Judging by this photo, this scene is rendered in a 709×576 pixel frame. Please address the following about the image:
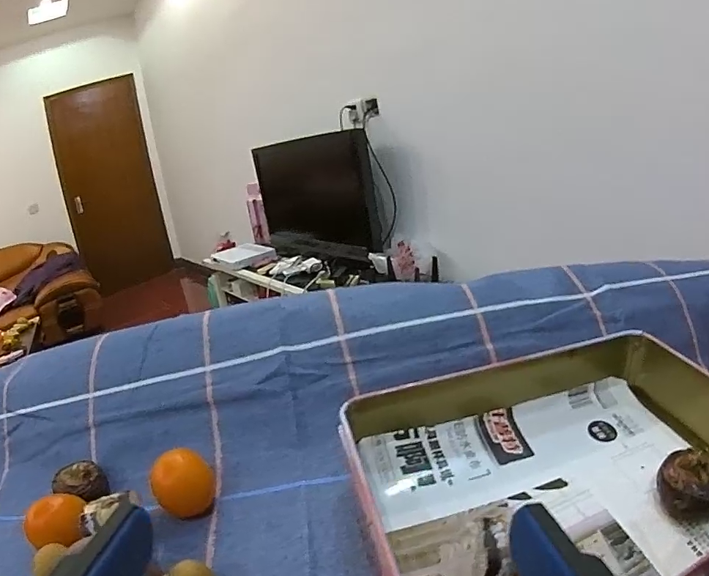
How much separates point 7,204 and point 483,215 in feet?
12.791

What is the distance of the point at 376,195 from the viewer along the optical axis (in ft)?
5.469

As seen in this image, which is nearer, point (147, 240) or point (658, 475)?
point (658, 475)

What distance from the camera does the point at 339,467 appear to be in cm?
23.2

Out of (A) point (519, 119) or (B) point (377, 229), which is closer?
(A) point (519, 119)

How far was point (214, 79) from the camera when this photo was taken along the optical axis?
8.275 ft

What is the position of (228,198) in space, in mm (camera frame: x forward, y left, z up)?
(2842, 812, 612)

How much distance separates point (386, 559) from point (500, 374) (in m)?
0.135

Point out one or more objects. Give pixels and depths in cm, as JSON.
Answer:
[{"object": "pink tin", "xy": [488, 388], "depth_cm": 23.6}, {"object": "brown wrinkled fruit", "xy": [690, 486], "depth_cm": 14.9}]

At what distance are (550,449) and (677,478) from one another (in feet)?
0.253

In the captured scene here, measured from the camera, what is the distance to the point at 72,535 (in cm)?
17.5

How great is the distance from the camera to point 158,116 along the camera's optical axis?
361.3cm

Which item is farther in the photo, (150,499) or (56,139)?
(56,139)

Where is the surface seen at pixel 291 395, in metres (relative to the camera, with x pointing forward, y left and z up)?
(0.263, 0.038, -0.064)

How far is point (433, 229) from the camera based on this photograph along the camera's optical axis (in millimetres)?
1510

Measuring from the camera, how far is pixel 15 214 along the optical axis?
3.151 m

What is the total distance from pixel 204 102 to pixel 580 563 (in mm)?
3142

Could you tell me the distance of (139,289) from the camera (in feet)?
12.611
